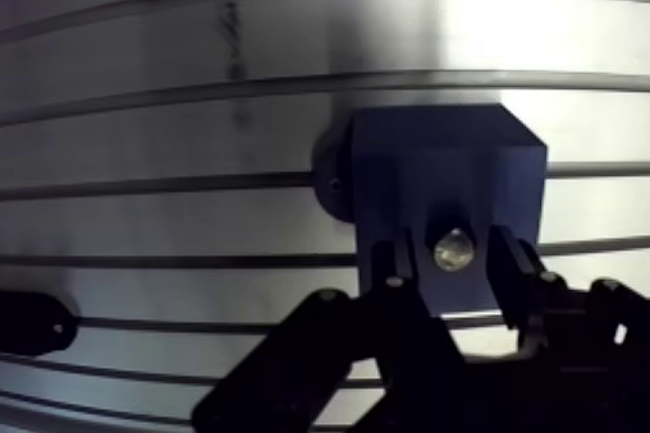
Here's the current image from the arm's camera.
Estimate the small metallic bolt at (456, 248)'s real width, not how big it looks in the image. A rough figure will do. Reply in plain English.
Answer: About 16 millimetres, judging by the image.
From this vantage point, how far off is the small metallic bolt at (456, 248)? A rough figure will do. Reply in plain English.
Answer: 182 millimetres from the camera.
